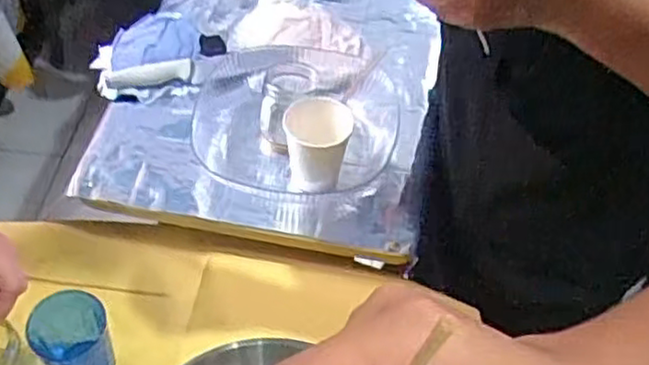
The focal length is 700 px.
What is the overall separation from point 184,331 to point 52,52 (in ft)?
4.654

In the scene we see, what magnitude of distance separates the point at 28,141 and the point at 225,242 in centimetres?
107.3

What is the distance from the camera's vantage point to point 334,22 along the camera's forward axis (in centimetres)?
96.8

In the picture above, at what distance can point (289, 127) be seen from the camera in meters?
0.725

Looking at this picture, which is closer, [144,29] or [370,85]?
[370,85]

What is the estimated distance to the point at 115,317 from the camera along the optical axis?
2.357 ft

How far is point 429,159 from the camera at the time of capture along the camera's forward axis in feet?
2.812

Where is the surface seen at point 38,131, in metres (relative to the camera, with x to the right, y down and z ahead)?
(-0.788, -0.141, 1.903)

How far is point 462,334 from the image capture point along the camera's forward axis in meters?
0.199

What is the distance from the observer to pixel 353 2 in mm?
1027

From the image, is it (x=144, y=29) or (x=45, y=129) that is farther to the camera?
(x=45, y=129)

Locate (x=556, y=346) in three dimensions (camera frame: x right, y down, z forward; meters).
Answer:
(0.084, 0.059, 0.258)

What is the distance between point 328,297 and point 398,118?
0.801 feet

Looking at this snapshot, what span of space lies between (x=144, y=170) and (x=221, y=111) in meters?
0.124

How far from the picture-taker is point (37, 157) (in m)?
1.672

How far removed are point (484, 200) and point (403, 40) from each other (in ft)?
1.077

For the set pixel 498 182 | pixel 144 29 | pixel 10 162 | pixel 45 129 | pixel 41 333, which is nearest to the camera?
pixel 41 333

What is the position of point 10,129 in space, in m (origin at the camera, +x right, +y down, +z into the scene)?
(-0.735, -0.124, 1.615)

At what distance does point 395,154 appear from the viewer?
0.847 metres

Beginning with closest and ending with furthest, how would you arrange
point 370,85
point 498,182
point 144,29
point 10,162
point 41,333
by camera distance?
point 41,333, point 498,182, point 370,85, point 144,29, point 10,162

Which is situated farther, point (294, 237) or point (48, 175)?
point (48, 175)

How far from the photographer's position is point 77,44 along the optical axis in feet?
6.332

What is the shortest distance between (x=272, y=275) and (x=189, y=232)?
0.339 feet
